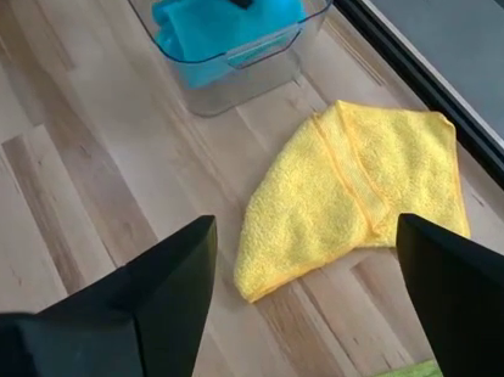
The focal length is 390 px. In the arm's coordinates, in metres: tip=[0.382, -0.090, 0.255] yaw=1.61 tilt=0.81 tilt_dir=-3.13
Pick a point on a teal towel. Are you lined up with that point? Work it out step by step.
Teal towel: pixel (208, 27)
Spot straight below the gripper: (279, 315)
Gap right in the picture ≈ -0.070 m
Gap up in the picture ≈ 0.254 m
Picture right, in the arm's axes = (cos(yaw), sin(yaw)) = (cos(1.61), sin(1.61)) = (-0.039, 0.999)
Picture up, in the arm's axes = (-sin(yaw), cos(yaw)) = (-0.999, -0.039)
Move = gap right × picture right + gap up × picture up = -0.070 × (-0.039, 0.999) + 0.254 × (-0.999, -0.039) = (-0.251, -0.080) m
Goal = tip + move = (0.382, -0.090) + (-0.251, -0.080) = (0.131, -0.170) m
Length of the move = √((-0.251)² + (-0.080)²) = 0.263 m
Lined up (within 0.02 m)? 0.263 ≥ 0.02, so no
